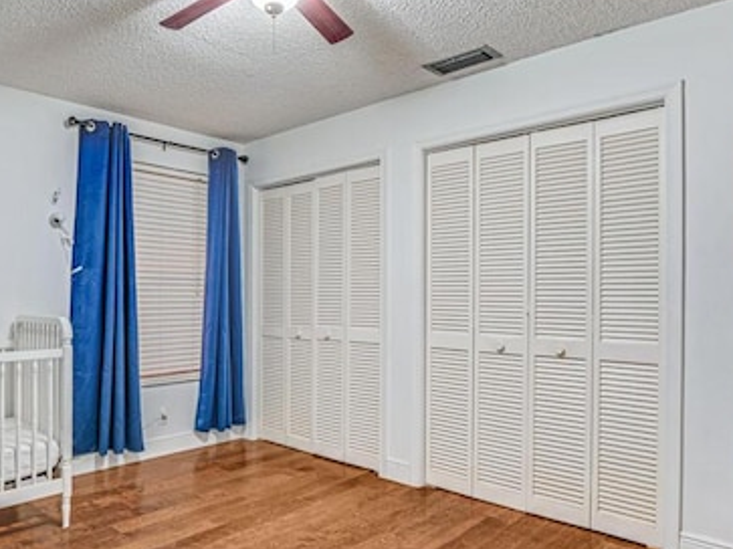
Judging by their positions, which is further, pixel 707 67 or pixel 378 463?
pixel 378 463

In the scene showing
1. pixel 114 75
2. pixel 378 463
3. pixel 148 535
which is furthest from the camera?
pixel 378 463

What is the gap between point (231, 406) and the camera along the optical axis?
13.6ft

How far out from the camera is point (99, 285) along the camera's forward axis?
3319 mm

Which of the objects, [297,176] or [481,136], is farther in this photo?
[297,176]

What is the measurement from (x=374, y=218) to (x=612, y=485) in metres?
1.94

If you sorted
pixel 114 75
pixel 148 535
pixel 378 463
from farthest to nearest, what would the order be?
pixel 378 463, pixel 114 75, pixel 148 535

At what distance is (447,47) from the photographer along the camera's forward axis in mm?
2926

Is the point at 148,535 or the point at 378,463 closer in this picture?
the point at 148,535

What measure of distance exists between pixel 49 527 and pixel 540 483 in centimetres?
245

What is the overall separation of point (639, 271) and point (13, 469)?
2974mm

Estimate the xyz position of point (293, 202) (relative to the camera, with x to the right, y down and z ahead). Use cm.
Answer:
(-55, -52, 422)

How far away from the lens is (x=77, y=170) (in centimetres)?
339

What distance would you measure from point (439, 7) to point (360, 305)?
6.07 feet

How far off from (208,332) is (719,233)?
2.96 m

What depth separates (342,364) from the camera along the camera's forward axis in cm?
387

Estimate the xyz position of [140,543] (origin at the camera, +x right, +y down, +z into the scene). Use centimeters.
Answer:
(-102, 122, 240)

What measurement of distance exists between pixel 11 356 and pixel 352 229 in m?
2.21

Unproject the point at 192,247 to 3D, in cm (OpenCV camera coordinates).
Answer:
(-128, -20, 407)

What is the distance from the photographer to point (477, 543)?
265 centimetres

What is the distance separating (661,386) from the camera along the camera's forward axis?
2.70 m

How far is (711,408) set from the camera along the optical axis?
258cm

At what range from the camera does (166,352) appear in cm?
387
